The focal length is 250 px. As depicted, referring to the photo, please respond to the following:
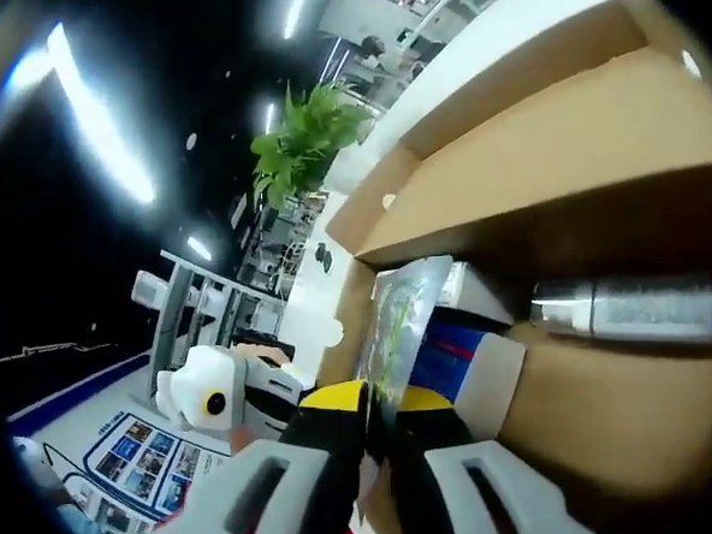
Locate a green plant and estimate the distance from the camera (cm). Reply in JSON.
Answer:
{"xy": [304, 140], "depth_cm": 53.4}

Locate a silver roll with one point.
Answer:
(629,312)

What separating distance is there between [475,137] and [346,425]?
22.6cm

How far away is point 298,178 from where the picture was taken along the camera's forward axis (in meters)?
0.582

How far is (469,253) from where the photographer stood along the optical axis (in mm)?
135

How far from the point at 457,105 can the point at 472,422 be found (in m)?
0.268

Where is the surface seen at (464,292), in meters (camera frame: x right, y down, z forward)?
(0.059, 0.014, 0.129)

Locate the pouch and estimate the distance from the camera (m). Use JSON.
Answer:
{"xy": [402, 304], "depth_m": 0.102}

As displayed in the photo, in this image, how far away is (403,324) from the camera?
0.094 meters

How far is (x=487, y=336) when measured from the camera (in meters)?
0.115

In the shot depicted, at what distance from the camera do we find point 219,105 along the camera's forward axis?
8.007 feet

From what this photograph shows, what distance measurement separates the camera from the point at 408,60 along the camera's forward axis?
2.004m

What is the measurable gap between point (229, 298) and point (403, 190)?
211.9 centimetres

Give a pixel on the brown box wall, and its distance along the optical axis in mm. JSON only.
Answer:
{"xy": [563, 146], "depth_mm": 75}

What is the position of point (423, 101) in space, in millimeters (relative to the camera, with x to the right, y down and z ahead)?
(182, -457, 572)

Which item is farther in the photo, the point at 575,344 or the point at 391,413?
the point at 575,344

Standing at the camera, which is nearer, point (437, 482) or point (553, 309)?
point (437, 482)

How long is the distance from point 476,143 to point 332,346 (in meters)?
0.220

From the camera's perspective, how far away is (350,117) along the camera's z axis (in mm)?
521

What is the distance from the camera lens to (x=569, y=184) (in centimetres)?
6.2

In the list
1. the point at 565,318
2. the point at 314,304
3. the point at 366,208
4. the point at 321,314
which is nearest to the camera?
the point at 565,318
